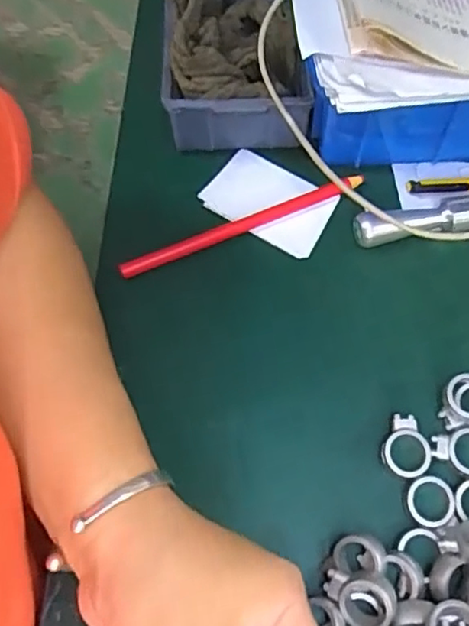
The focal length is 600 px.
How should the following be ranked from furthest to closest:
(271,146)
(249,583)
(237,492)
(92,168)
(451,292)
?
(92,168) → (271,146) → (451,292) → (237,492) → (249,583)

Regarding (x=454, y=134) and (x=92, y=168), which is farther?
(x=92, y=168)

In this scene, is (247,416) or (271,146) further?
(271,146)

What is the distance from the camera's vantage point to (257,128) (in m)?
0.395

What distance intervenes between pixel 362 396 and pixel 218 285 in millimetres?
114

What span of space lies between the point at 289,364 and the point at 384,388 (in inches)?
2.35

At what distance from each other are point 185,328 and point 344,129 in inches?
6.40

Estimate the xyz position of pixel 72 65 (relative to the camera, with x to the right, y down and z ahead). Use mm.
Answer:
(-408, -638, 1557)

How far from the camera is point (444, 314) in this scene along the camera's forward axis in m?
0.372

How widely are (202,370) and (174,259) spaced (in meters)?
0.073

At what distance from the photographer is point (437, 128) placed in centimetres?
36.8

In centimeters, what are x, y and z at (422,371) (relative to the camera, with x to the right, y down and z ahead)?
(11.5, 3.5, 35.7)

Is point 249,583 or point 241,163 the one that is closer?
point 249,583

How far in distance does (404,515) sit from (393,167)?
23.0 cm

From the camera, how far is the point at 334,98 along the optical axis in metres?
0.299

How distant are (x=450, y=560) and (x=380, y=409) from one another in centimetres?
8.8

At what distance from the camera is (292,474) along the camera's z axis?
0.343m

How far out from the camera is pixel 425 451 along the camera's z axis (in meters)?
0.325

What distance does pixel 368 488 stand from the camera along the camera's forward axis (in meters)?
0.331

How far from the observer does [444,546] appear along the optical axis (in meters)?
0.302

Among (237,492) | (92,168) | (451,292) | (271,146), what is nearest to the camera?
(237,492)

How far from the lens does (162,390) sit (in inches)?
14.39

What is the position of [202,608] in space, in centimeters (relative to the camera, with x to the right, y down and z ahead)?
(-1.0, 10.3, 22.2)
